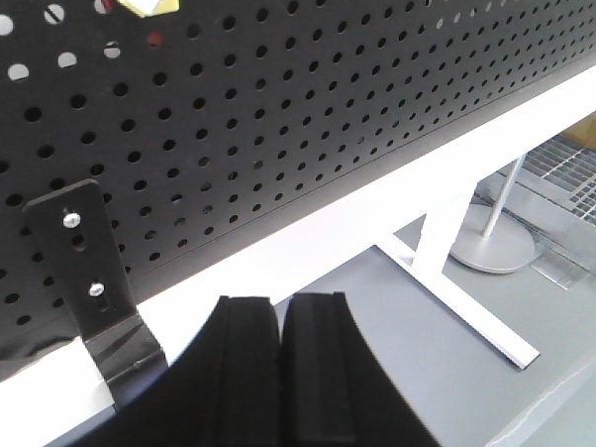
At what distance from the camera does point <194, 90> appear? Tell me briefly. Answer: About 0.202 m.
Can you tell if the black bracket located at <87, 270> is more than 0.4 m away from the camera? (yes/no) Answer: no
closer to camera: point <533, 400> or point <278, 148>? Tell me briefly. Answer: point <278, 148>
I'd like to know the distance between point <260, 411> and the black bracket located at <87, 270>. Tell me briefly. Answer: Around 0.173 m, point to point.
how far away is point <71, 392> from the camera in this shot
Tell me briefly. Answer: Depth: 0.236 m.
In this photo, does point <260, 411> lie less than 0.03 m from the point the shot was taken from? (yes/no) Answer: no
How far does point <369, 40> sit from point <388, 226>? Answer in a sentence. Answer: It comes to 0.136 m.
